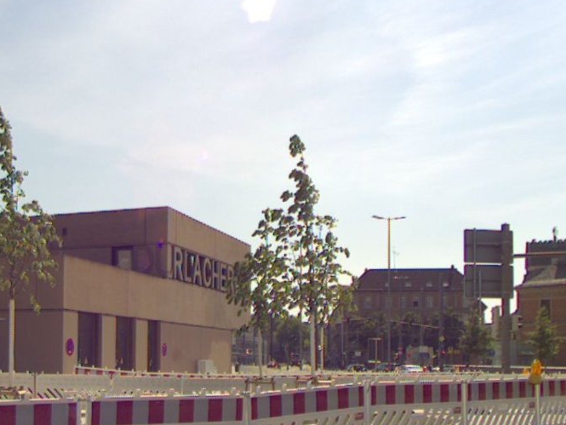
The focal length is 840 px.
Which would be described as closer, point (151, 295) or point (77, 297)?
point (77, 297)

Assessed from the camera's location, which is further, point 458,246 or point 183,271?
point 183,271

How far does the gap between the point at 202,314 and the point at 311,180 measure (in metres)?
22.5

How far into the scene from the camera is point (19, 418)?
25.2 ft

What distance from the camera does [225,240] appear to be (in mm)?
43469

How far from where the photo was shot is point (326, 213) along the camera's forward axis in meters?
17.8

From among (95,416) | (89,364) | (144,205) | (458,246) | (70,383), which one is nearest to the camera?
(95,416)

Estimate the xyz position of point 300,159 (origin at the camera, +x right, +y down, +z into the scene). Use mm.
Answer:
(286, -1036, 18084)

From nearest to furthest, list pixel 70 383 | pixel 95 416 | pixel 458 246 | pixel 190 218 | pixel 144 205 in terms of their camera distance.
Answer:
pixel 95 416
pixel 70 383
pixel 458 246
pixel 144 205
pixel 190 218

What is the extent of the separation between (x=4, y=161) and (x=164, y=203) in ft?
67.7

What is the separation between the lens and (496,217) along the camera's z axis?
3210cm

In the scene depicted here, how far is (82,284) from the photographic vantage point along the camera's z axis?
27482mm

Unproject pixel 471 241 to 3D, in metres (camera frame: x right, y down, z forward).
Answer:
(6.54, 1.07, 32.09)

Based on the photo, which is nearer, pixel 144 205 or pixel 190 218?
pixel 144 205

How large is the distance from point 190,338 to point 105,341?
356 inches

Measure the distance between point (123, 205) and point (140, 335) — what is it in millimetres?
6179

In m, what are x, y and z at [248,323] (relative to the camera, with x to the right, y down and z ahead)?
(-0.95, 2.91, 23.27)

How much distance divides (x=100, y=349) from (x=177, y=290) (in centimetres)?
812

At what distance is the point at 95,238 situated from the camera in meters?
35.7

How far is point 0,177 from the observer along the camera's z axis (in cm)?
1469

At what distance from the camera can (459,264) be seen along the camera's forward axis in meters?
31.8

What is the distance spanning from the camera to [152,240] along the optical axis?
35116 mm

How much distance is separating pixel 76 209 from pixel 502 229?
1707 cm
